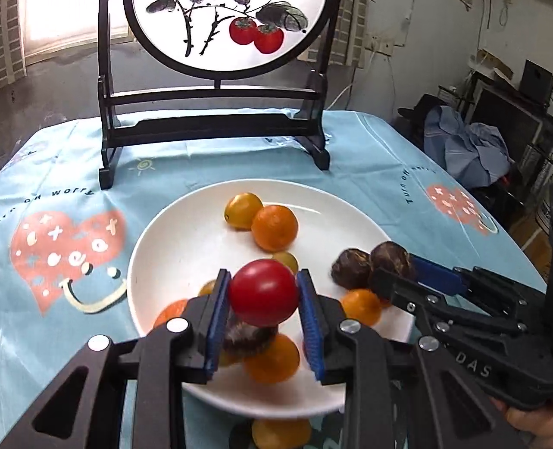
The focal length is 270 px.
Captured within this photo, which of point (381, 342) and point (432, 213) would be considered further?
point (432, 213)

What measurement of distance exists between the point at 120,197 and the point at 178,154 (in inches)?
5.33

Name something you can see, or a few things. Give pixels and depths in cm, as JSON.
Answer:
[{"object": "red tomato", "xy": [264, 291], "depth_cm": 10.1}]

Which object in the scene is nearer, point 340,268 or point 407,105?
point 340,268

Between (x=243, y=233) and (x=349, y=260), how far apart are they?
11.4 centimetres

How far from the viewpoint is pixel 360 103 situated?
109.7cm

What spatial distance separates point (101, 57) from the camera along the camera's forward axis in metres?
0.248

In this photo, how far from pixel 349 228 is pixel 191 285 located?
0.183 meters

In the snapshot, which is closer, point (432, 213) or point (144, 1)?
point (144, 1)

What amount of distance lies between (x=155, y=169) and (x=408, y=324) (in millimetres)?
362

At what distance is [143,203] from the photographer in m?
0.289

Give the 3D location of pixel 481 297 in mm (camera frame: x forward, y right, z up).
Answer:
(145, 150, -56)

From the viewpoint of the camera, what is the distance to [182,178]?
13.37 inches

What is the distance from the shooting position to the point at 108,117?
307 millimetres

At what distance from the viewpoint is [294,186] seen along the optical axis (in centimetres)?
31.8

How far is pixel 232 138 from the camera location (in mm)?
455

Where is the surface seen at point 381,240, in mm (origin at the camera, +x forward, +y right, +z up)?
(273, 115, -19)

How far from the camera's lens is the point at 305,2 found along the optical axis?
27.3cm
